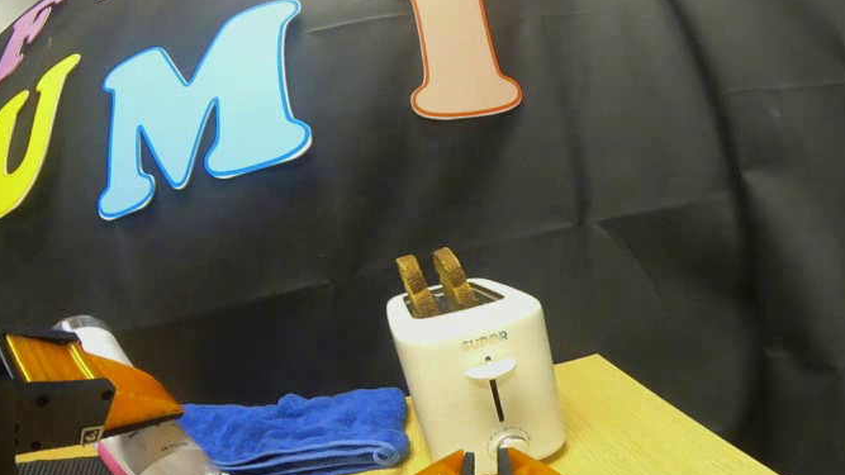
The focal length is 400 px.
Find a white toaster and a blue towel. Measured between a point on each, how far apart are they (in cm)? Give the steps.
White toaster: pixel (475, 352), depth ≈ 29.0 cm
Blue towel: pixel (302, 441), depth ≈ 36.3 cm
Difference in the image plane ≈ 22.4 cm
Depth difference = 36.3 − 29.0 = 7.3 cm
Straight-line distance = √(difference in the image plane² + depth difference²) = √(22.4² + 7.3²) = 23.6 cm
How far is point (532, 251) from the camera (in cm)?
54.9
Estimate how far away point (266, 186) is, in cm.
44.4
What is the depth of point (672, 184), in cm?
48.8
